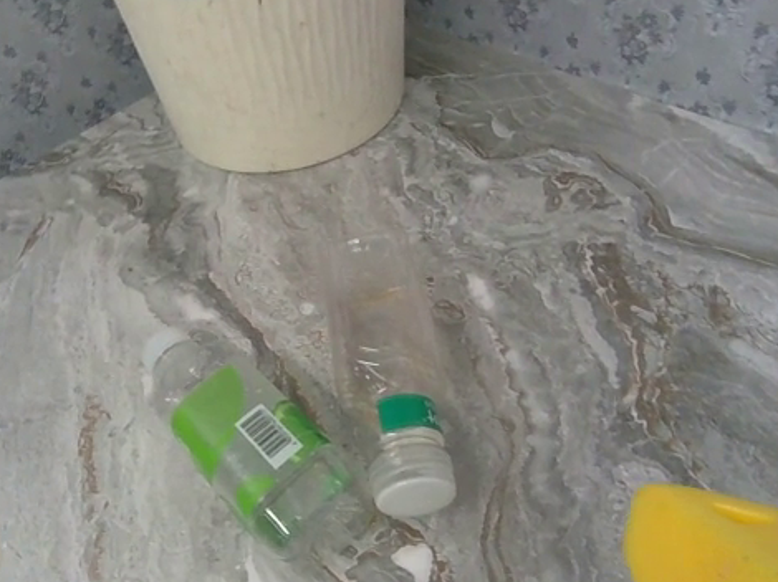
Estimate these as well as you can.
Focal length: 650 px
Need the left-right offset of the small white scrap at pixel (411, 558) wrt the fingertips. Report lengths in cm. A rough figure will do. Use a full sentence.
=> Compared with the fingertips, the small white scrap at pixel (411, 558) sits off to the side by 5 cm right.
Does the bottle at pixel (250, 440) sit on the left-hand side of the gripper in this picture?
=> yes
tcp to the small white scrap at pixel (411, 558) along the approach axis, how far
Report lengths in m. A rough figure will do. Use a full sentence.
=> The approach depth from the fingertips to the small white scrap at pixel (411, 558) is about 0.16 m.
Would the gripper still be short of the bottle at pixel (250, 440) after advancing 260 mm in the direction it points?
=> no
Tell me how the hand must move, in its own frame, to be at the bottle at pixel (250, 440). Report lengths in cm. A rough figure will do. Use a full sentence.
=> In the end effector's own frame, reaching the bottle at pixel (250, 440) takes a move of 2 cm left, 13 cm down and 18 cm forward.
